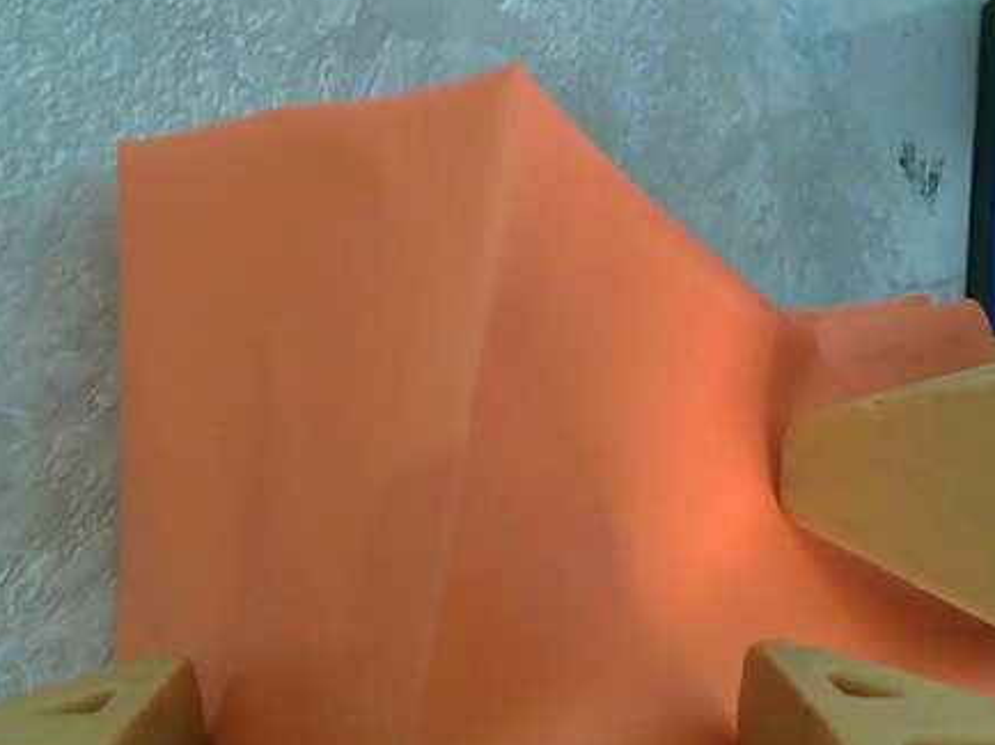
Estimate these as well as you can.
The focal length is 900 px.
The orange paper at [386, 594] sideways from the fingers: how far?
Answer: Left: 0.9 cm.
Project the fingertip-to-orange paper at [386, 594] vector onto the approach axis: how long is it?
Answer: 0.9 cm.
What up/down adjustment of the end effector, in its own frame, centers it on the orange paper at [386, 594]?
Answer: Up: 0.5 cm.
